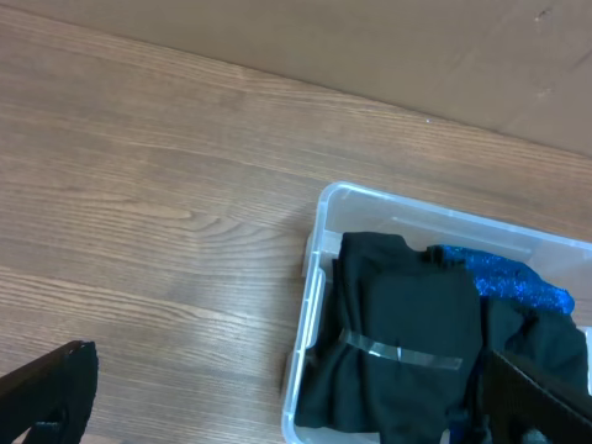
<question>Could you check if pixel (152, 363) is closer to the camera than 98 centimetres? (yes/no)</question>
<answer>Yes</answer>
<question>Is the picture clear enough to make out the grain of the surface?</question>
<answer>Yes, the grain is clearly visible.</answer>
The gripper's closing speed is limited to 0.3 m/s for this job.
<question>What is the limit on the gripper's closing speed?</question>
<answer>The closing speed is limited to 0.3 m/s.</answer>
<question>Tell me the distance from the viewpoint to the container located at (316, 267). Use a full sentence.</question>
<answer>Measured from the camera, the container located at (316, 267) is 41.8 centimetres away.</answer>
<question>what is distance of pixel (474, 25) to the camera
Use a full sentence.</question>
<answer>The distance from the camera to pixel (474, 25) is 50.5 centimetres.</answer>
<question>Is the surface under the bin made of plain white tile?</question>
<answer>No, it has a brown wood-grain look.</answer>
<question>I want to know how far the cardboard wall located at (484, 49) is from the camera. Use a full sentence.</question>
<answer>Relative to the camera, the cardboard wall located at (484, 49) sits at a depth of 54.0 centimetres.</answer>
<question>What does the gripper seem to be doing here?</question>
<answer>It seems to be packing dark items into a bin or picking them out of it.</answer>
